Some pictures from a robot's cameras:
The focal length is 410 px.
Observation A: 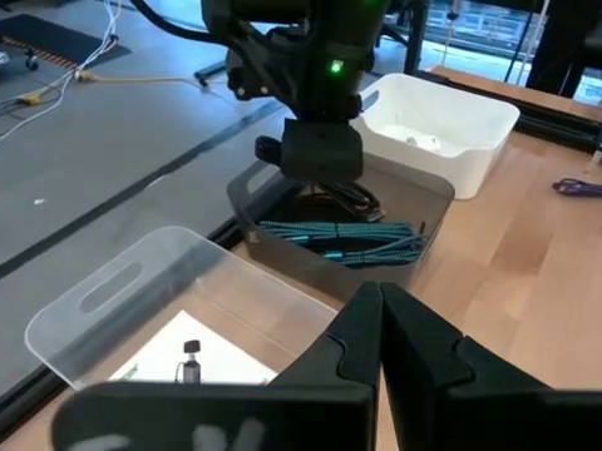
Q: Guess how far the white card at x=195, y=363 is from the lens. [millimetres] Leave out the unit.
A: 326
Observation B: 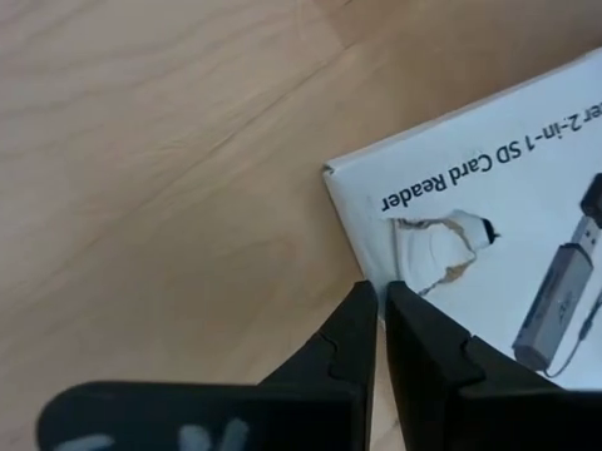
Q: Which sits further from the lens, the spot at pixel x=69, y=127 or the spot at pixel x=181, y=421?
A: spot at pixel x=69, y=127
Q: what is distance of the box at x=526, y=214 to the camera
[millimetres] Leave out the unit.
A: 103
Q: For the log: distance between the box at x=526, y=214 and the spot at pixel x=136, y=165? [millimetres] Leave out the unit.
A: 96
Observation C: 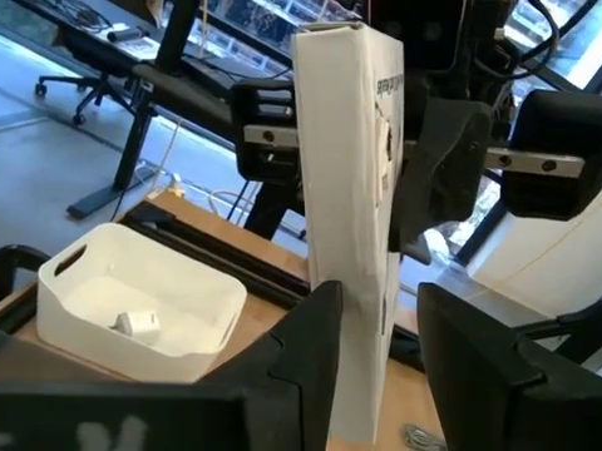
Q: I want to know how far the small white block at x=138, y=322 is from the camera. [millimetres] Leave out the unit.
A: 462
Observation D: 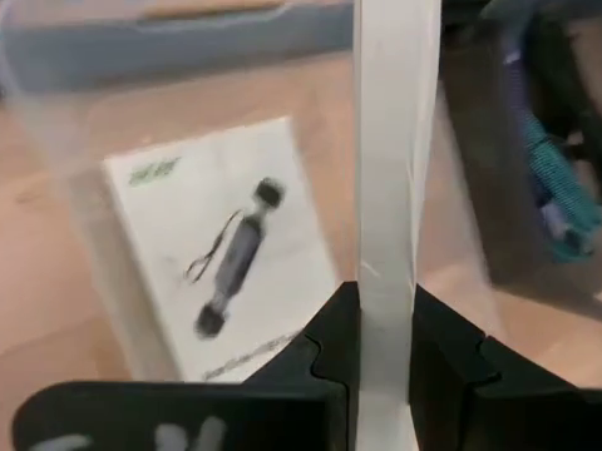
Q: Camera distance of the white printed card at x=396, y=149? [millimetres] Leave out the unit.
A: 77
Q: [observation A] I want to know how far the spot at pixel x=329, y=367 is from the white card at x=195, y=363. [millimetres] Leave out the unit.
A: 292
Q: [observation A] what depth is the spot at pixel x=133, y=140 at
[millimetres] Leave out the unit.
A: 2290
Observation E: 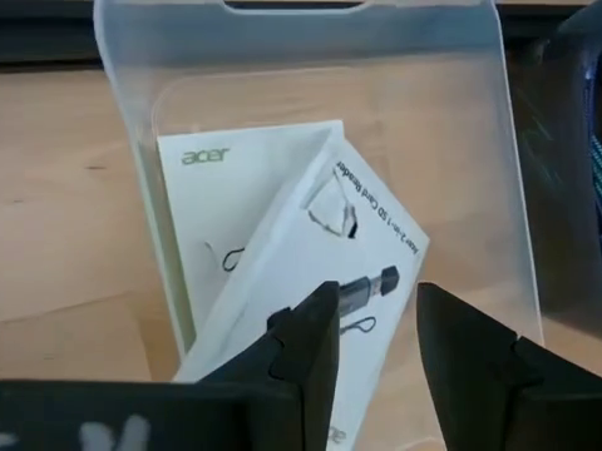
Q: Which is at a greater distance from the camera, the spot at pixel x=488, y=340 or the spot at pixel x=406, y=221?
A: spot at pixel x=406, y=221
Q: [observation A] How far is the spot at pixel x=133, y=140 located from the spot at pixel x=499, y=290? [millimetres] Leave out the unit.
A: 2259
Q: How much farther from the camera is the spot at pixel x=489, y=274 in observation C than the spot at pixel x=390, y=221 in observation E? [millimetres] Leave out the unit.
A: 2847
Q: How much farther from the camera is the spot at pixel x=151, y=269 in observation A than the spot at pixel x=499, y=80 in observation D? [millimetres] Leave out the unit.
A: 146
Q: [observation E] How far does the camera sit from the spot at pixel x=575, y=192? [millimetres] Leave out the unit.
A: 212
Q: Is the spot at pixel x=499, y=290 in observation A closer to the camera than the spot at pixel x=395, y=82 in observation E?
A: No.
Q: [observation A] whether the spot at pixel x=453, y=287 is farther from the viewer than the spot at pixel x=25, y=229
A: No.
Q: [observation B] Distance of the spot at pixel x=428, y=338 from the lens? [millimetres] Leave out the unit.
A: 71
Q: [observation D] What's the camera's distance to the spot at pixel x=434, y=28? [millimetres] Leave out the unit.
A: 73
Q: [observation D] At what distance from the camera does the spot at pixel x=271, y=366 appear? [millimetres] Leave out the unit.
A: 64
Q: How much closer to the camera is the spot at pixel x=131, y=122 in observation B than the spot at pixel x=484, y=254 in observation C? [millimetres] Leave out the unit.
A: 2949
